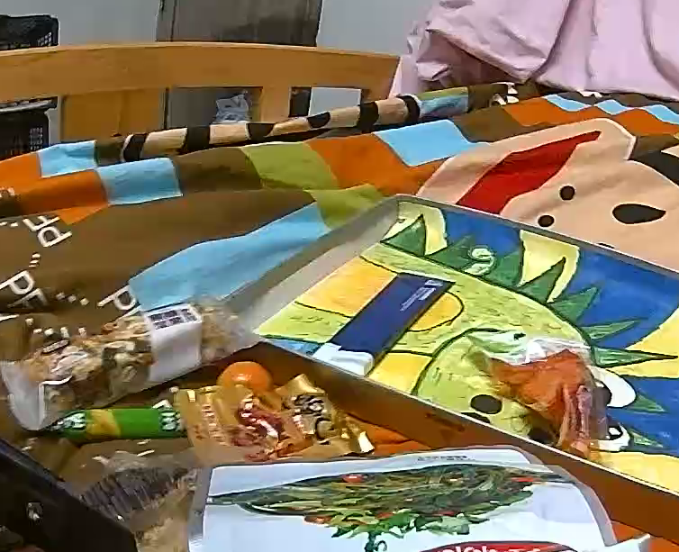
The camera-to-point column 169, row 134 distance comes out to 69 cm.
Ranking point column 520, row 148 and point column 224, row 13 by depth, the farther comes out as point column 224, row 13.
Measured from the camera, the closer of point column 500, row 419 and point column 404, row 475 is point column 404, row 475.
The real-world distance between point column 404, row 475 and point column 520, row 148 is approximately 55 cm.
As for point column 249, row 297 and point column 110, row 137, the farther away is point column 110, row 137.
